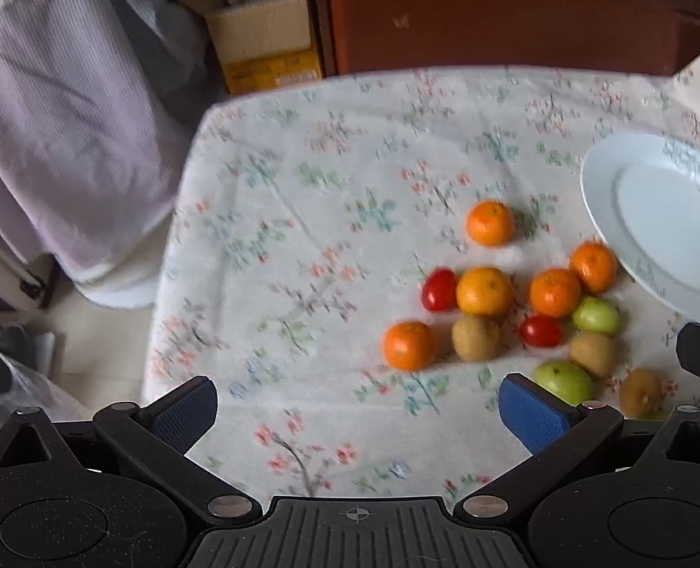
**Estimate the camera's range to pixel (x=117, y=363). Tell me briefly.**
24.5 inches, roughly.

**Where along the depth axis is pixel (x=118, y=239), counting from the camera? Tell me briefly.**
Looks like 21.4 inches.

**Of pixel (x=171, y=158) and pixel (x=686, y=80), which has the smaller depth? Tell me briefly.**
It looks like pixel (x=686, y=80) is nearer.

**I want the one farther from the camera, pixel (x=321, y=319) or pixel (x=82, y=213). Tell me briefly.**
Pixel (x=82, y=213) is deeper.

**Is pixel (x=336, y=263) at less than 24 inches from the camera? Reply YES or NO.**
YES.

**What distance separates pixel (x=336, y=263) from pixel (x=82, y=213)? Tell me briefly.**
That's roughly 15.9 inches.

